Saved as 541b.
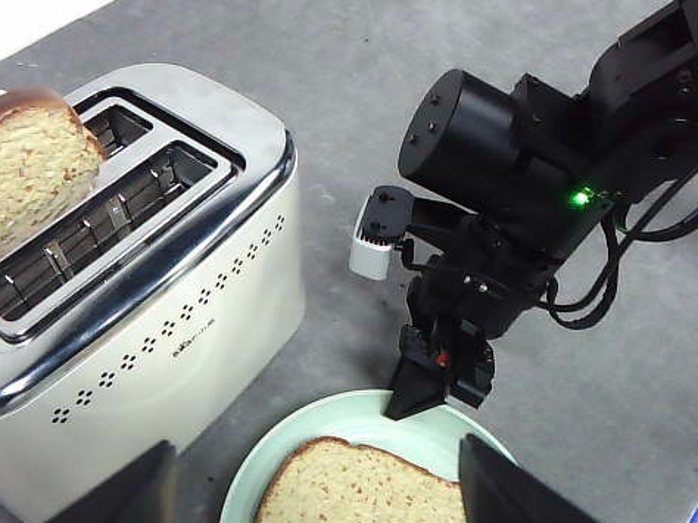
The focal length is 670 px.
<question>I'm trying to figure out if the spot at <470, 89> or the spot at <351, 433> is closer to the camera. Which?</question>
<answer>spot at <470, 89></answer>
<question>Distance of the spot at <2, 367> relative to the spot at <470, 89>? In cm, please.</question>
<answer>25.4</answer>
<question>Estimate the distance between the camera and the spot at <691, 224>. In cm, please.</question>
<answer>41.3</answer>
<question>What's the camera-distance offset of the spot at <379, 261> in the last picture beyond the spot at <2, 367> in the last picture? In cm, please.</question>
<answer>13.8</answer>
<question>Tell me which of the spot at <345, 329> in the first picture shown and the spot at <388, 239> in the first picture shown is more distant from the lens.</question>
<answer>spot at <345, 329> in the first picture shown</answer>
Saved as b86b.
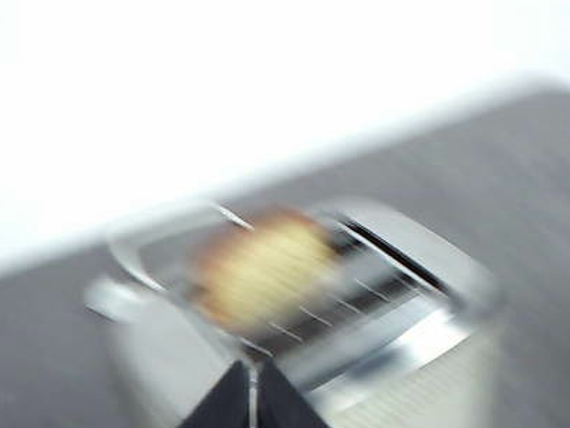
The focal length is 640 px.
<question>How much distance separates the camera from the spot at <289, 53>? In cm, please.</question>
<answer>86.6</answer>
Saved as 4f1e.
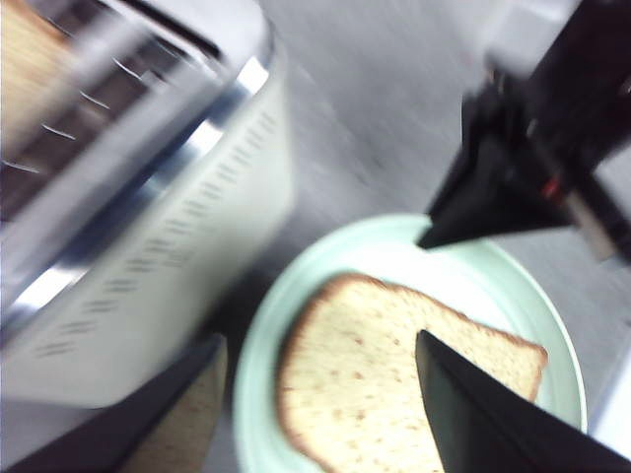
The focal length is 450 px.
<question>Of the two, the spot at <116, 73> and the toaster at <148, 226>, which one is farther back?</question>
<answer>spot at <116, 73></answer>
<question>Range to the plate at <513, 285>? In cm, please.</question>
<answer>27.7</answer>
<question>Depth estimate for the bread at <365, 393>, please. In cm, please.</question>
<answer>23.8</answer>
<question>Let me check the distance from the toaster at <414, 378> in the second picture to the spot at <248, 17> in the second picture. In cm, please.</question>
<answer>54.1</answer>
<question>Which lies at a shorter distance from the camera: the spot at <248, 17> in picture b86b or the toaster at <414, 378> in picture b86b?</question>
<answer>toaster at <414, 378> in picture b86b</answer>
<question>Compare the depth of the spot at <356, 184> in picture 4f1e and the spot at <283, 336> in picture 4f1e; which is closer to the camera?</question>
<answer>spot at <283, 336> in picture 4f1e</answer>
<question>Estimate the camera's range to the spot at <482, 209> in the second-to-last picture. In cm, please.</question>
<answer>85.3</answer>
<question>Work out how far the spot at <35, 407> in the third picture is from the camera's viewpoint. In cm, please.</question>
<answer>33.9</answer>
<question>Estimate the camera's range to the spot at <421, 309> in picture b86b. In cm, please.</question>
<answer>42.6</answer>
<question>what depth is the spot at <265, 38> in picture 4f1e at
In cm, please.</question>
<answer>23.7</answer>
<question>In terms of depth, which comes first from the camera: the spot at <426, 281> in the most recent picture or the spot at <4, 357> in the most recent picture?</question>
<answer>spot at <4, 357> in the most recent picture</answer>
